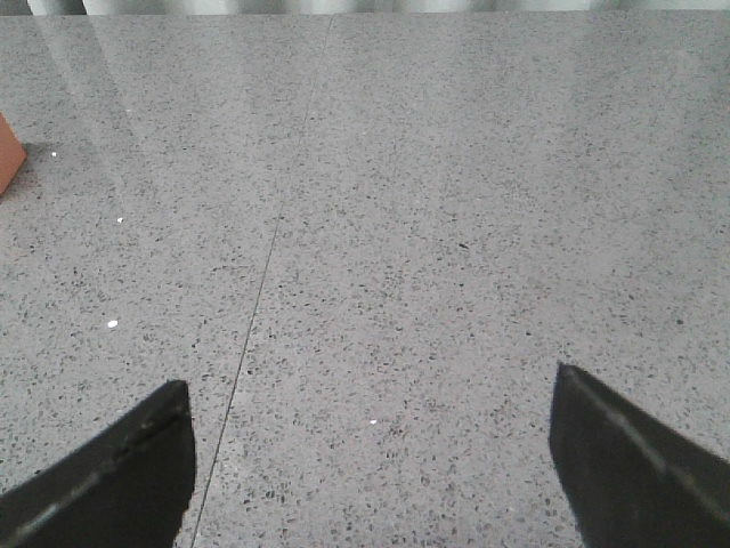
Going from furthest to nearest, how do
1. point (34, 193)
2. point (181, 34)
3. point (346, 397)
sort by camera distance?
point (181, 34), point (34, 193), point (346, 397)

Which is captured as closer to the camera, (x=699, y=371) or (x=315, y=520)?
(x=315, y=520)

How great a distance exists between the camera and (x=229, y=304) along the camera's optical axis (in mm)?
329

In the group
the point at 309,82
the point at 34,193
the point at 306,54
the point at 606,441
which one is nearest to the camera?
the point at 606,441

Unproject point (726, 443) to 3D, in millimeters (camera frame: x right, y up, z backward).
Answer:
(168, -84, -260)

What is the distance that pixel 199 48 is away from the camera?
56.5 centimetres

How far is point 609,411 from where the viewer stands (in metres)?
0.092

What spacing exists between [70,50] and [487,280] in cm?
49.0

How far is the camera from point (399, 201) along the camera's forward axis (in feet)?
1.277

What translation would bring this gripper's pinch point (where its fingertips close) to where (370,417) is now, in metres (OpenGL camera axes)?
(0.001, -0.045, -0.159)

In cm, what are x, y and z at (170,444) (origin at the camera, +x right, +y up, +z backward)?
(-3.3, -3.2, -9.9)

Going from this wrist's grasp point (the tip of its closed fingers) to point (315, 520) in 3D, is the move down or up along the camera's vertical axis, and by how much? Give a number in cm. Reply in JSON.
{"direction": "down", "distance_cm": 7.9}

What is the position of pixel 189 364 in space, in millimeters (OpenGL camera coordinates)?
(-91, -55, -300)

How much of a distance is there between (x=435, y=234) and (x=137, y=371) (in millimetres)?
194

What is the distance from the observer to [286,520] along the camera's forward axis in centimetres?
24.3

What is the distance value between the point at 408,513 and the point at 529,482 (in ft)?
0.183

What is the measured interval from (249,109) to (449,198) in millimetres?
201

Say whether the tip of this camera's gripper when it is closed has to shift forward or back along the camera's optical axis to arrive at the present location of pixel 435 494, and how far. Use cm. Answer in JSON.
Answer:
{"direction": "forward", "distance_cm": 13.2}

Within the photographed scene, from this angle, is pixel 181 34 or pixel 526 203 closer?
pixel 526 203

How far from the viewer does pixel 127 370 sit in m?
0.299

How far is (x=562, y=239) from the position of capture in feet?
1.174

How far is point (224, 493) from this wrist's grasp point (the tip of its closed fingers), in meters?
0.166

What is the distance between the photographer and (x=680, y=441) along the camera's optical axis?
0.083 metres

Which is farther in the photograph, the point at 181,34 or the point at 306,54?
the point at 181,34

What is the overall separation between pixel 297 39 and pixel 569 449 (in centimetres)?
54.5

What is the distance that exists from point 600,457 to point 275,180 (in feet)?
1.134

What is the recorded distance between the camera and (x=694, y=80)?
489mm
